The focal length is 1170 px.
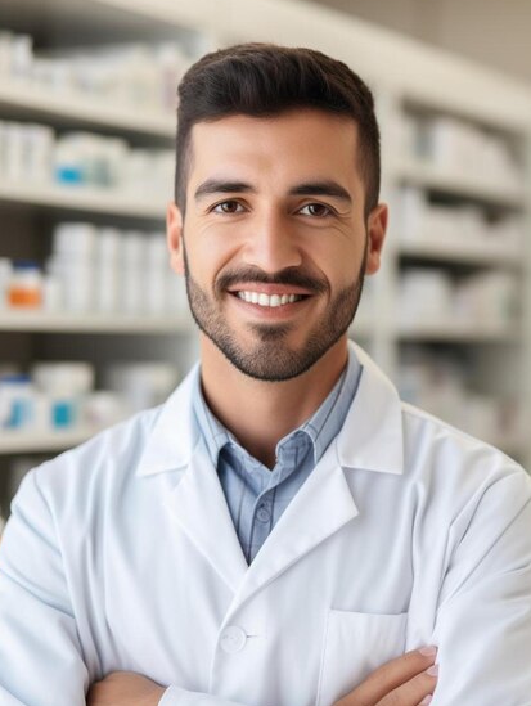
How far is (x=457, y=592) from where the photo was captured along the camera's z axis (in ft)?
5.06

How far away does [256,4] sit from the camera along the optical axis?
3.72 m

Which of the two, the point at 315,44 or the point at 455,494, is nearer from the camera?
the point at 455,494

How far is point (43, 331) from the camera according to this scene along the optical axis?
3.51 meters

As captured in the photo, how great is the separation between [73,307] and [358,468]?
6.03 feet

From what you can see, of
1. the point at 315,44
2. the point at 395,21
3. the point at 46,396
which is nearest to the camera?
the point at 46,396

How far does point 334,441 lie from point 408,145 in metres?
3.29

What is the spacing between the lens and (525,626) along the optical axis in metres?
1.51

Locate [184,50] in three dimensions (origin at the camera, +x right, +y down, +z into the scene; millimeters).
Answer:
(-255, -950, 3657)

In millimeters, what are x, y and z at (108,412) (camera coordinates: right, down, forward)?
(-462, 174, 3434)

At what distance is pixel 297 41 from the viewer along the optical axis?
3902 millimetres

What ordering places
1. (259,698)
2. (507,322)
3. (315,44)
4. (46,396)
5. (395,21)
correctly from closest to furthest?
(259,698)
(46,396)
(315,44)
(507,322)
(395,21)

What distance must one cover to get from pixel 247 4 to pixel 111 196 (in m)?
0.81

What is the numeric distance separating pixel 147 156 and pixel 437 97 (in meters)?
1.68

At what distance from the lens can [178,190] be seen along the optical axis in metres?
1.73

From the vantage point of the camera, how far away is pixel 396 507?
1636mm

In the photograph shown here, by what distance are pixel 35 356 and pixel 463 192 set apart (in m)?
2.49

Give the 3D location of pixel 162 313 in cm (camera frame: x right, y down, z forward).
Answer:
(-32, -12, 361)

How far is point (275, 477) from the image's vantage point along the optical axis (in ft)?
5.45

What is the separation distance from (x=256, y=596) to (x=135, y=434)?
35cm

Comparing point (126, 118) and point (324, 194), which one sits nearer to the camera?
point (324, 194)

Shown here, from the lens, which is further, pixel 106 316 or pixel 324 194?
pixel 106 316

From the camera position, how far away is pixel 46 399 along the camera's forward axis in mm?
3272
